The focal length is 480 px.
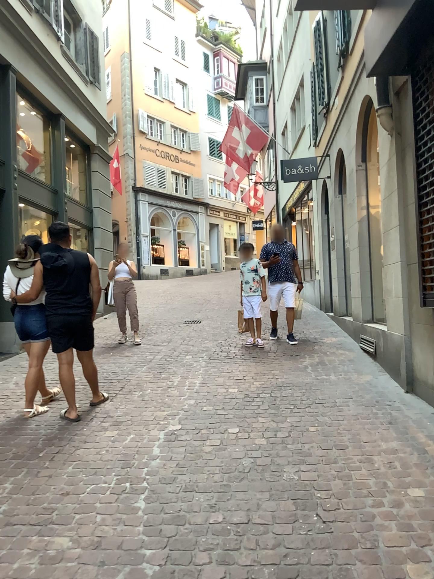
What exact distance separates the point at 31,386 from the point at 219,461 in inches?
81.0

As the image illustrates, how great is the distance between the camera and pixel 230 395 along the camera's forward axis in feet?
14.3

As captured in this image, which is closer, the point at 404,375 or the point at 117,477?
the point at 117,477

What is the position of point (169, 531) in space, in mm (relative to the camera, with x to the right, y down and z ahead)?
(-219, 1170, 2270)

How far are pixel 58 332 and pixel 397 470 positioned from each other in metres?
2.76

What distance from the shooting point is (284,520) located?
232cm

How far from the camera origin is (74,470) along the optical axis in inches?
117

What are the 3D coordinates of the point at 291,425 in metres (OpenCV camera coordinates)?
(0.56, 1.04, 3.55)

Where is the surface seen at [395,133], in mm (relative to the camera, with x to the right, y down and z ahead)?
(1571, -1310, 4215)

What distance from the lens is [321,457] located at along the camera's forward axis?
117 inches

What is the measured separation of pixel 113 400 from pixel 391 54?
3708mm

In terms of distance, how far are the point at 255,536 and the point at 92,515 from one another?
2.75 ft

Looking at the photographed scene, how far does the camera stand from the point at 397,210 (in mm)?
4277

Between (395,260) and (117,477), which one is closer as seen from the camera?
(117,477)

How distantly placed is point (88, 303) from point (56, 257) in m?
0.46

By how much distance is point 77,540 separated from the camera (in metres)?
2.24

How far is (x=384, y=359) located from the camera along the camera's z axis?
476 cm

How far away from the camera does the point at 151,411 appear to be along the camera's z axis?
13.2 ft

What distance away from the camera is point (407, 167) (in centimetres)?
413

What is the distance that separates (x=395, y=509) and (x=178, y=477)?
119 cm
